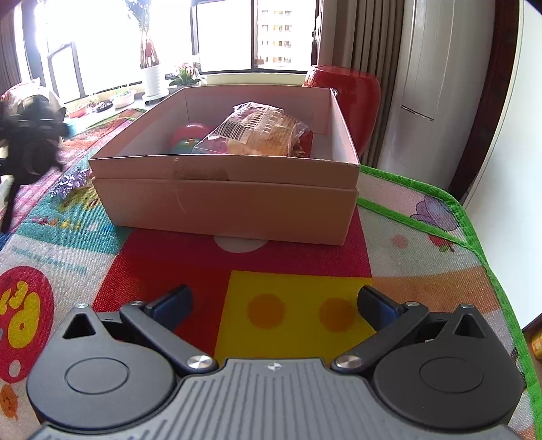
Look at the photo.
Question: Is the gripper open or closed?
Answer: It is open.

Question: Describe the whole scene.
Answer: A pinkish-brown open box holding a shiny wrapped packet and other items sits on a table with a colourful patchwork cover. A black gripper reaches in from the bottom edge. Behind the table are a bright window, a curtain and a red rounded object that looks like a chair back.

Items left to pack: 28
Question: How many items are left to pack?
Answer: There are 28 items left to pack.

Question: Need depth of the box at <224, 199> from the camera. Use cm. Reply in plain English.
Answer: Maybe 16.1 cm.

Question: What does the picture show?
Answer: It shows a black gripper in front of an open box with a shiny wrapped packet inside, on a colourful patterned table cover.

